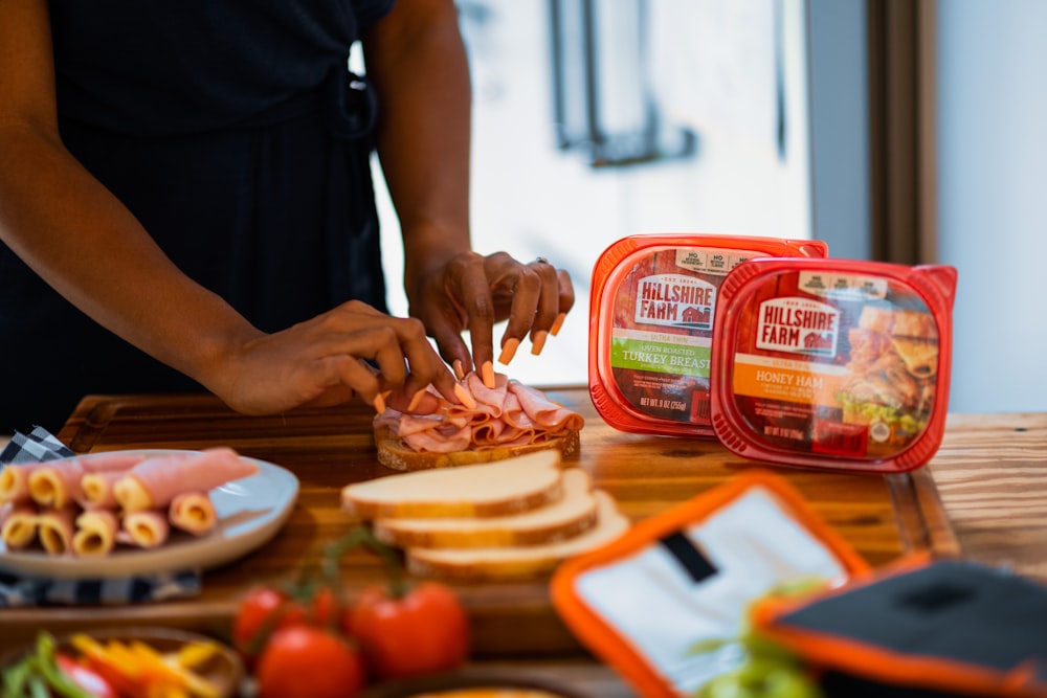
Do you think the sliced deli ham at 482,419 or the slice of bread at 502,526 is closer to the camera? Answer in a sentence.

The slice of bread is nearer the lens.

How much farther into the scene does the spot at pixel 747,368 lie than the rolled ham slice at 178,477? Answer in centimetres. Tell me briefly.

Roughly 15.0 cm.

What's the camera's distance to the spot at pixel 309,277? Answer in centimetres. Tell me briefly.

Maybe 142.8 cm.

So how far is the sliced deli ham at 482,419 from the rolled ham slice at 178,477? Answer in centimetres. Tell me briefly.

Around 25.6 cm, point to point.

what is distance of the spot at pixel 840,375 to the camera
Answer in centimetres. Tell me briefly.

106.0 cm from the camera.

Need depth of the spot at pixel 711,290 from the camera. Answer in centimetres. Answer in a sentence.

The spot at pixel 711,290 sits about 113.1 cm away.

